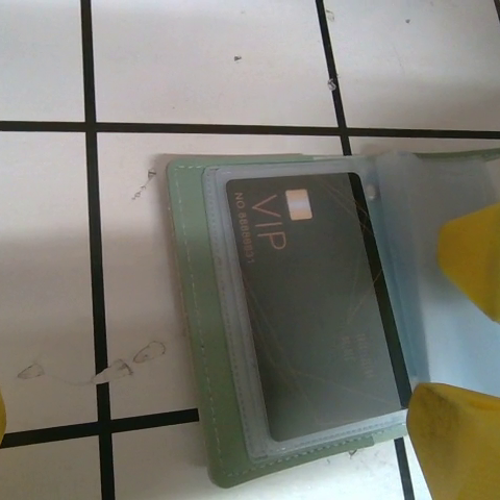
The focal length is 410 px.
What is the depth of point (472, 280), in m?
0.117
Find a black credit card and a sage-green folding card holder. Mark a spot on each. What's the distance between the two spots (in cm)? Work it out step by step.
Black credit card: at (309, 278), depth ≈ 14.3 cm
Sage-green folding card holder: at (277, 410), depth ≈ 13.1 cm
Difference in the image plane ≈ 4.3 cm
Depth difference = 14.3 − 13.1 = 1.2 cm
Total distance = √(difference in the image plane² + depth difference²) = √(4.3² + 1.2²) = 4.5 cm
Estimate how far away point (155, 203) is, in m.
0.144
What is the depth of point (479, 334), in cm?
15.4
